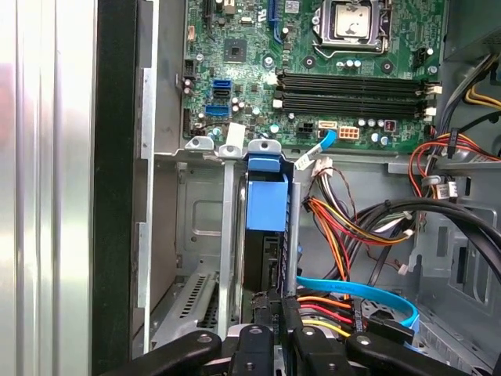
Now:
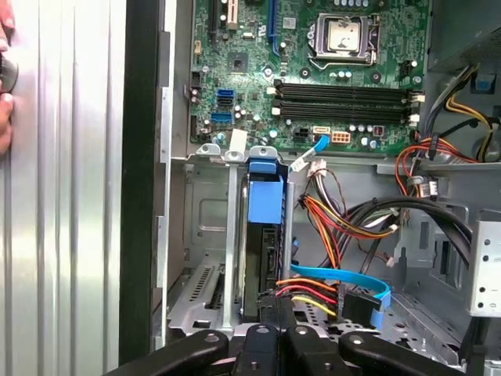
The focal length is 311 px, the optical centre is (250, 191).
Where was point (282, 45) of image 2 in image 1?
[285, 30]
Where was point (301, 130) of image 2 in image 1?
[305, 125]
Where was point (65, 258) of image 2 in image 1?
[46, 265]
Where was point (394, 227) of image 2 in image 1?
[410, 232]
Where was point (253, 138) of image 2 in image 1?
[252, 133]
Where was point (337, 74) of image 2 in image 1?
[345, 63]
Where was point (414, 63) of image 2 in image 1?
[430, 51]
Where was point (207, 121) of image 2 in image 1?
[201, 115]
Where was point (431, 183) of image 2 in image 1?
[450, 183]
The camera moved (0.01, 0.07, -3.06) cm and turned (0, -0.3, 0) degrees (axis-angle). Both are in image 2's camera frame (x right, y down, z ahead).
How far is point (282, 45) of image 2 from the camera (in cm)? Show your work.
In image 1: (285, 30)
Lens distortion: small
Corrected for the turn = (285, 30) rotated by (0, 0.3, 0) degrees = (287, 30)
Parallax in y = 30 − 45 = -15 px
Pixels from centre = 30 − 191 = -161 px
Depth = (focal length × move down − pixels from centre × move ahead) / parallax = (311 × 0.07 − (-161) × (-3.06)) / (-15) = (21.77 − 492.66) / (-15) = -470.89 / (-15) = 31.4 cm
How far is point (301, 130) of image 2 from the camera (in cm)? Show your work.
In image 1: (305, 125)
Lens distortion: small
Corrected for the turn = (305, 125) rotated by (0, 0.3, 0) degrees = (307, 125)
Parallax in x = 307 − 301 = 6 px, too small to triangulate
Depth ≈ 32.4 cm
